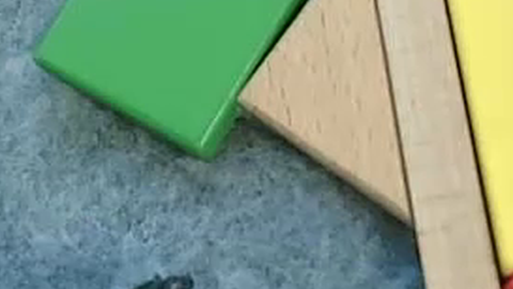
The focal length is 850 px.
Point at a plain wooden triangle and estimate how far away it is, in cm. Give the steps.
Pixel: (337, 87)
Edges: (239, 101), (385, 77)
Apparent size = sqrt((385 - 239)^2 + (101 - 77)^2) = 148 px
Physical size ≈ 2.4 cm
Distance from the camera = focal length * physical size / apparent size = 850 * 2.4 / 148 = 13.8 cm
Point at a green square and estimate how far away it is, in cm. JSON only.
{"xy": [171, 17], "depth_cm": 14.5}
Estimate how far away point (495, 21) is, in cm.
13.1
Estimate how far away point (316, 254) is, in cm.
14.3
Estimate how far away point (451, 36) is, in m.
0.13
